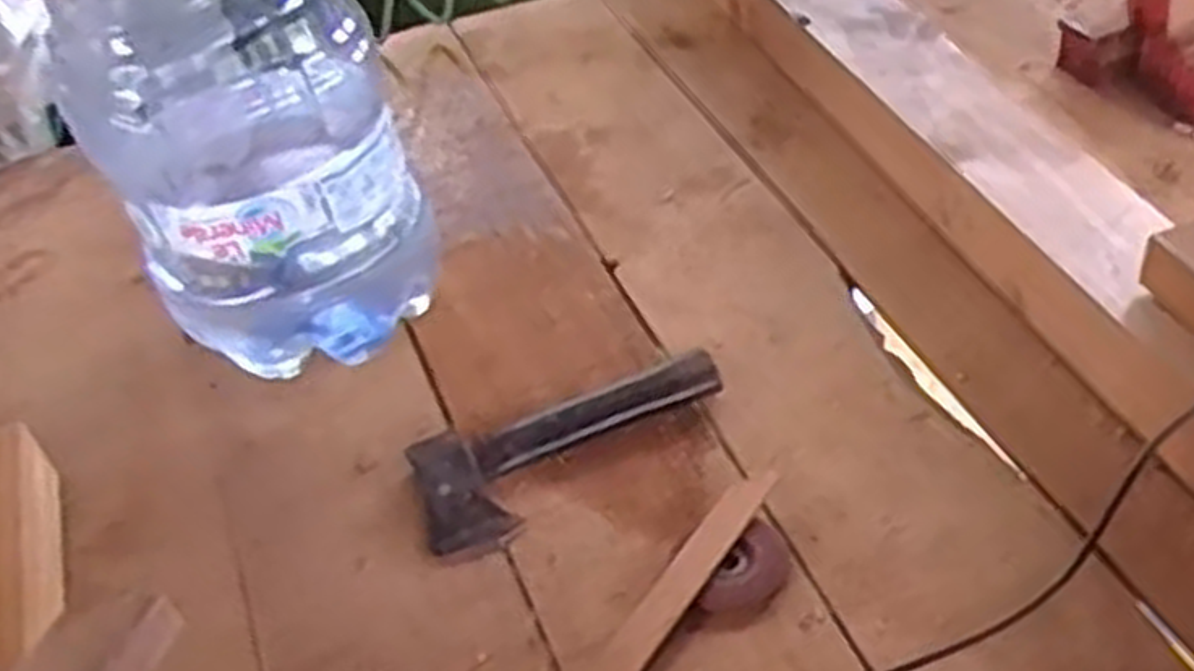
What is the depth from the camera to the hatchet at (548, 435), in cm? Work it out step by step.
Edges: (414, 491), (721, 389)
Actual span parallel to the image plane ≈ 25.8 cm
Span in the image = √((721 - 414)² + (491 - 389)²) = 324 px
Focal length ≈ 1240 px
Distance from the camera = focal length · actual span / span in the image = 1240 · 25.8 / 324 = 98.7 cm
